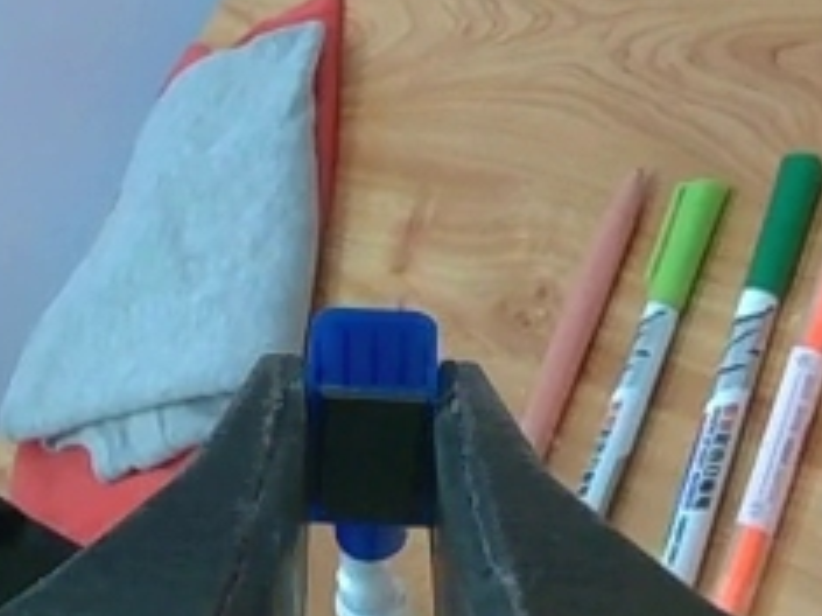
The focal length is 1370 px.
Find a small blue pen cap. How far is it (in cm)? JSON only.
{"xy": [376, 358], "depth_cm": 13.7}
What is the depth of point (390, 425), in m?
0.134
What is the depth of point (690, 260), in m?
0.403
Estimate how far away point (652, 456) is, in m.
0.388
